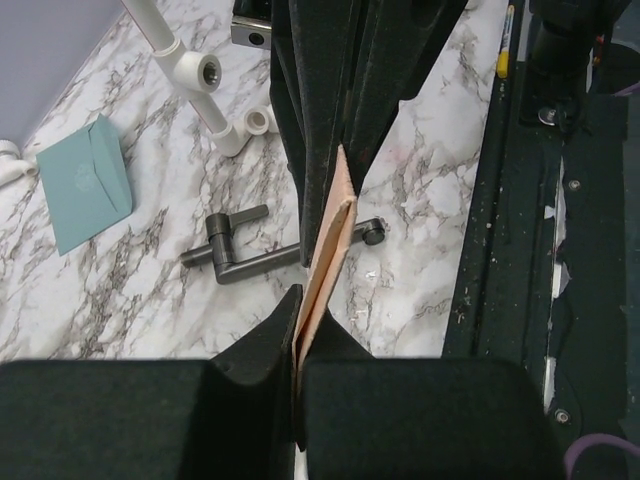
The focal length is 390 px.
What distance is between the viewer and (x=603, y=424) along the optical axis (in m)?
0.33

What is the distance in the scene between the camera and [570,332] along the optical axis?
0.36 metres

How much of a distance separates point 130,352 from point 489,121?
51.1 cm

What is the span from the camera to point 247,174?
0.52 metres

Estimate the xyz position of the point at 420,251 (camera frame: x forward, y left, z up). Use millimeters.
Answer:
(428, -106, -7)

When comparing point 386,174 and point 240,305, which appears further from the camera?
point 386,174

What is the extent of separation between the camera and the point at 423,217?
445mm

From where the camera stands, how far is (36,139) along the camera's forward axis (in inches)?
25.47

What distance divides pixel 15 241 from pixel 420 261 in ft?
1.83

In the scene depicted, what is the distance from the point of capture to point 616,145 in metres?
0.43

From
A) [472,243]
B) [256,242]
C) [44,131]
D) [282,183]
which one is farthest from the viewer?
[44,131]

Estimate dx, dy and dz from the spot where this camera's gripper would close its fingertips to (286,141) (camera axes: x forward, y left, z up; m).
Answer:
(0.000, 0.007, 0.058)

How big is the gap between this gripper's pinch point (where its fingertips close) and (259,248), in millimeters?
327

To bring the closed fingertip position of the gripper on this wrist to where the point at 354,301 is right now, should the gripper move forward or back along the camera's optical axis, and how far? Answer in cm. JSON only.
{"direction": "forward", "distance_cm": 26.8}

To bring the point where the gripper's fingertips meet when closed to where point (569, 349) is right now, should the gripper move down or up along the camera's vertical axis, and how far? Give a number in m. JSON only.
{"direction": "down", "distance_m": 0.077}

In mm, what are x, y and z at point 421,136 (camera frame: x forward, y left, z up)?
(495, -124, 137)

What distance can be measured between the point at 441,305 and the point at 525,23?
0.44m

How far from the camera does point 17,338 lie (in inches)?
18.85

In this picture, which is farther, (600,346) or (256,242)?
(256,242)

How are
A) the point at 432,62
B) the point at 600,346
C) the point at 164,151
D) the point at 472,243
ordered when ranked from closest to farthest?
the point at 432,62, the point at 600,346, the point at 472,243, the point at 164,151

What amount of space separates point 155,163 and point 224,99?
14.3cm

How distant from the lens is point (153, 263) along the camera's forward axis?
1.602 ft

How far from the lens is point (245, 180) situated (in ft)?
1.70

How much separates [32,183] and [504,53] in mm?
721

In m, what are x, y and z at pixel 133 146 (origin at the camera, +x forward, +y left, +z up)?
(0.591, 0.288, 0.149)

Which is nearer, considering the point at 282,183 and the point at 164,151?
the point at 282,183

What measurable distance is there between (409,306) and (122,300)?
0.34 metres
